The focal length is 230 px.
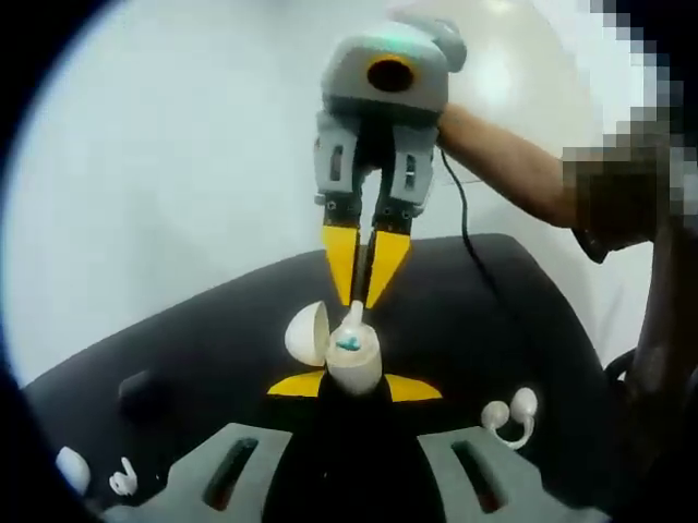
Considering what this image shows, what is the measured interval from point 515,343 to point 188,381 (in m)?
0.267

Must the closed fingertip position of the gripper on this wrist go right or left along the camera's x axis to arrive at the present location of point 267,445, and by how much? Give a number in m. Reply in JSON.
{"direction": "left", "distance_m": 0.024}

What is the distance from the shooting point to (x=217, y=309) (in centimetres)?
34.4

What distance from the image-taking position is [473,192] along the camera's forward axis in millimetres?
567

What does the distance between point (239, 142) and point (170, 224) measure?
0.346 m

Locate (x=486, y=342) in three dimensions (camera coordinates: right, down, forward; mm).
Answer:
(96, 54, 143)

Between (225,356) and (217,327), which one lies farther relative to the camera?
(217,327)

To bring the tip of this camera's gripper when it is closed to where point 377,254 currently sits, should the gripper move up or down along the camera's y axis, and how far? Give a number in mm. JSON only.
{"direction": "up", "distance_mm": 59}

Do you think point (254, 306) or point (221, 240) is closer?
point (254, 306)

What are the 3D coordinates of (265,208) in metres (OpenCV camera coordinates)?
(-0.293, -0.195, 0.693)

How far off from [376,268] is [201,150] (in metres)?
0.662

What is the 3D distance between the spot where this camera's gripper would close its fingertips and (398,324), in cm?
9.0

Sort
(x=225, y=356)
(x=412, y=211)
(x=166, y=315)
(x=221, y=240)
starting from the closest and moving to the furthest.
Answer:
(x=412, y=211) → (x=225, y=356) → (x=166, y=315) → (x=221, y=240)

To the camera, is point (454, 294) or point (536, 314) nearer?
point (536, 314)

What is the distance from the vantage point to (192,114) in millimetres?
429

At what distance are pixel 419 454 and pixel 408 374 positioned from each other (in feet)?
0.289

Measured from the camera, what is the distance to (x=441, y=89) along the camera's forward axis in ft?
0.322

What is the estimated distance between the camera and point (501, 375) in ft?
0.353

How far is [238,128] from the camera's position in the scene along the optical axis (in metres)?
0.576

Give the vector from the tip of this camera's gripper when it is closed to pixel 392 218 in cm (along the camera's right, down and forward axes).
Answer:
(2.4, -8.0, 0.9)

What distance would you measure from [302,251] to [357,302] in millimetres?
727

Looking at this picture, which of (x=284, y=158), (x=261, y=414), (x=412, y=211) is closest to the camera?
(x=261, y=414)

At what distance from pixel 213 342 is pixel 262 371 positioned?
0.107 meters

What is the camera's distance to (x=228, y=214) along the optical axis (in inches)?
22.82

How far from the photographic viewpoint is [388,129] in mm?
137

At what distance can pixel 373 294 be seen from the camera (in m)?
0.131

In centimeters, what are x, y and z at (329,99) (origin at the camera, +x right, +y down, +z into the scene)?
(-1.6, -10.5, 11.4)
